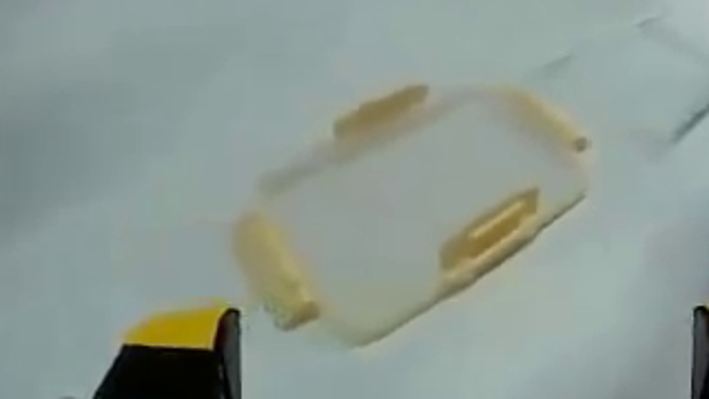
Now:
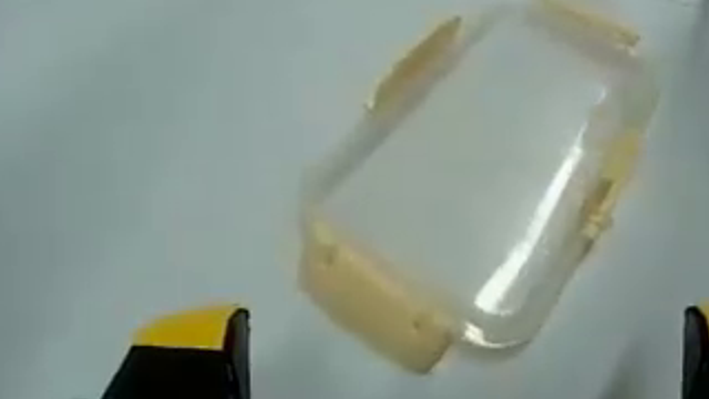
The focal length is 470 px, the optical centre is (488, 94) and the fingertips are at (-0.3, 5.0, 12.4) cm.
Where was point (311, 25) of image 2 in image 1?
[326, 65]
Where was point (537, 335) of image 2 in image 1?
[387, 337]
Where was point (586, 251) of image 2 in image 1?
[450, 292]
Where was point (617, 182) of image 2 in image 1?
[492, 250]
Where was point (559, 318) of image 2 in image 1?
[411, 333]
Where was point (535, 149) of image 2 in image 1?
[447, 209]
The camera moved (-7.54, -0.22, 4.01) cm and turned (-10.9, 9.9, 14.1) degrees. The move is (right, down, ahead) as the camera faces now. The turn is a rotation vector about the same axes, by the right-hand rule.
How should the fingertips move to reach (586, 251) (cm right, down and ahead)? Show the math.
In image 1: (450, 292)
Lens distortion: small
Corrected for the turn = (450, 292) rotated by (10.9, -9.9, -14.1) degrees = (409, 210)
Disparity in x = 409 - 586 = -177 px
Pixels from centre = 409 - 488 = -79 px
Depth = (focal length * move right - pixels from centre * move ahead) / disparity = (470 * (-7.54) - (-79) * 4.01) / (-177) = (-3543.8 - (-316.79)) / (-177) = -3227.01 / (-177) = 18.2 cm
Right of the camera ≈ 4.0 cm
Down from the camera ≈ 6.4 cm
Offset = (right, down, depth) - fingertips = (4.0, 6.4, 18.2) - (-0.3, 5.0, 12.4) = (4.3, 1.4, 5.8) cm
Would closing now pinch that exact spot? no
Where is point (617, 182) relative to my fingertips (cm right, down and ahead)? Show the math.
In image 1: (492, 250)
Lens distortion: small
Corrected for the turn = (492, 250) rotated by (10.9, -9.9, -14.1) degrees = (438, 161)
Disparity in x = 438 - 617 = -179 px
Pixels from centre = 438 - 488 = -50 px
Depth = (focal length * move right - pixels from centre * move ahead) / disparity = (470 * (-7.54) - (-50) * 4.01) / (-179) = (-3543.8 - (-200.5)) / (-179) = -3343.3 / (-179) = 18.7 cm
Right of the camera ≈ 5.3 cm
Down from the camera ≈ 3.7 cm
Offset = (right, down, depth) - fingertips = (5.3, 3.7, 18.7) - (-0.3, 5.0, 12.4) = (5.6, -1.3, 6.3) cm
Would closing now pinch that exact spot? no
